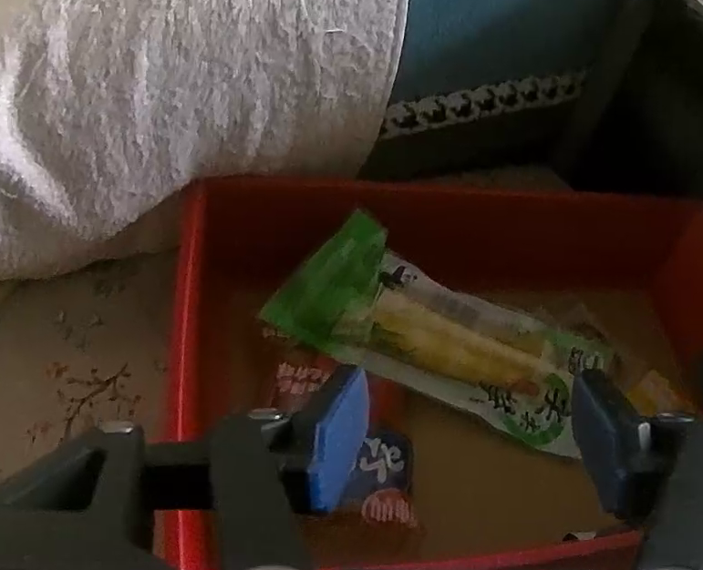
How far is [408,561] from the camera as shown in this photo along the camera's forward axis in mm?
278

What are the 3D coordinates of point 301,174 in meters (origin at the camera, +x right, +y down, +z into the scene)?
(-0.025, -0.053, 0.328)

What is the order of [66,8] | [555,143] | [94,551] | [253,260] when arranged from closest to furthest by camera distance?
[94,551]
[66,8]
[253,260]
[555,143]

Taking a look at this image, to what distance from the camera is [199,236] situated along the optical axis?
0.977 feet

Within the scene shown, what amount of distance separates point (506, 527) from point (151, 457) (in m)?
0.237

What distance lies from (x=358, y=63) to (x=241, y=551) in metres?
0.257

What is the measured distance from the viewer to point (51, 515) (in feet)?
0.240

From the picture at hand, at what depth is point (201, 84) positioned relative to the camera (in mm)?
265

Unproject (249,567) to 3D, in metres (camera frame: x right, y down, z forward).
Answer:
(-0.012, 0.030, 0.068)

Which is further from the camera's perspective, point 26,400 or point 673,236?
point 673,236

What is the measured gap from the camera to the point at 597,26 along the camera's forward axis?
0.355 m

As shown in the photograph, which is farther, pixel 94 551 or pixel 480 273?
pixel 480 273

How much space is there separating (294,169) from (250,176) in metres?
0.023

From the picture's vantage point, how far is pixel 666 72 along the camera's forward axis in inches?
14.06

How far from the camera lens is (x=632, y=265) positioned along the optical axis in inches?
15.05

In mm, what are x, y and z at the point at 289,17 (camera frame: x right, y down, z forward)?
(-28, -109, 267)

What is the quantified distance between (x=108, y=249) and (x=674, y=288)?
32.0cm

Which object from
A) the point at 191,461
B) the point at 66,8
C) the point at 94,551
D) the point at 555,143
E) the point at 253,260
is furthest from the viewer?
the point at 555,143

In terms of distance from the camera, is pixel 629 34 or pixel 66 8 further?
pixel 629 34

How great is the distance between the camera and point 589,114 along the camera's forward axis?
41.1cm

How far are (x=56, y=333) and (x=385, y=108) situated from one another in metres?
0.199

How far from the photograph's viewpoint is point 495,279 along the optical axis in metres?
0.374

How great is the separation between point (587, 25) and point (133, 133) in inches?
9.99
